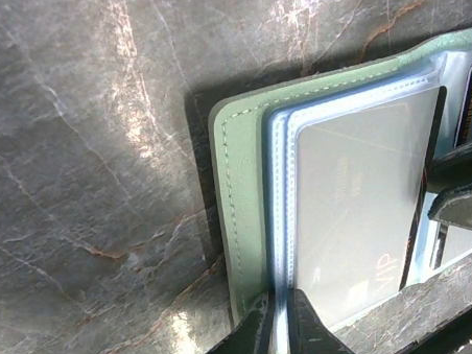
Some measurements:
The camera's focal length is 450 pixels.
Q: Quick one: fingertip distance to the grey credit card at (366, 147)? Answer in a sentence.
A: That's about 5.5 cm.
